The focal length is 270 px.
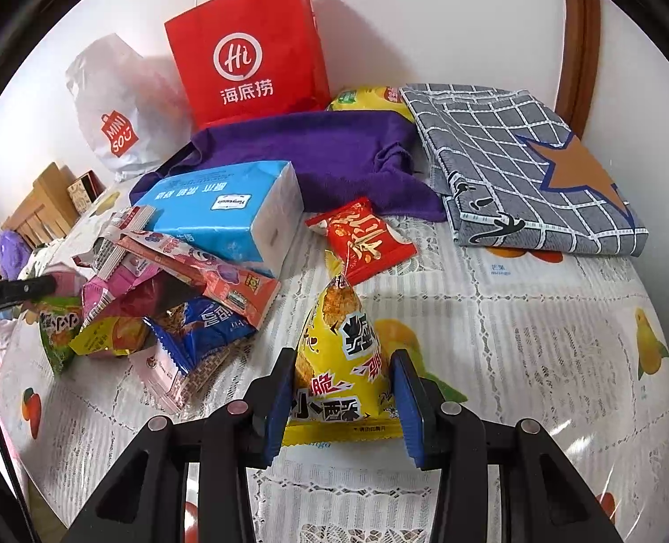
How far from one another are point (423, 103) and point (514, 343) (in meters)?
0.295

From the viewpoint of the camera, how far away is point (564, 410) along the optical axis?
0.103 meters

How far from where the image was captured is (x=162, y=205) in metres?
0.188

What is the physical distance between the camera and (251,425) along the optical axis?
0.070m

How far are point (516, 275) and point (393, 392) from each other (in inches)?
5.64

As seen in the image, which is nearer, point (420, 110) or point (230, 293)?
point (230, 293)

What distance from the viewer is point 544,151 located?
10.13 inches

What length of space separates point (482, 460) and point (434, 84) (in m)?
0.487

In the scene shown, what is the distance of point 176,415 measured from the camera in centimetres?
13.0

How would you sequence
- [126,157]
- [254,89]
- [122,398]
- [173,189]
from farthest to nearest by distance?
[126,157]
[254,89]
[173,189]
[122,398]

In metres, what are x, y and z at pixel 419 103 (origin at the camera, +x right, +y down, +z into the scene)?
(0.103, -0.211, 0.283)

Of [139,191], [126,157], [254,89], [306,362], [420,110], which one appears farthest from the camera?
[126,157]

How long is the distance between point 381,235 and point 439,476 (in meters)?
0.155

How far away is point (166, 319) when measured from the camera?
145 mm

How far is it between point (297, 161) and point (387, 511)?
13.39 inches

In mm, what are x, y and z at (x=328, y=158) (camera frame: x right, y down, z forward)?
(-8, -135, 308)

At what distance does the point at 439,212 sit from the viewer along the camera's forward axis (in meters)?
0.221

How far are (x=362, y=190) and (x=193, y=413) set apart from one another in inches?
8.07

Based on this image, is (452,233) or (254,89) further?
(254,89)

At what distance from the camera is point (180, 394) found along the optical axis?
0.128 m

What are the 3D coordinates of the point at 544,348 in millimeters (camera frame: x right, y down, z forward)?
(135, 48, 134)

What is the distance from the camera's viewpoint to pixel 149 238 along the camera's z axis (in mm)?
146

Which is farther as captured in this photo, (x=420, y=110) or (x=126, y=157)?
(x=126, y=157)
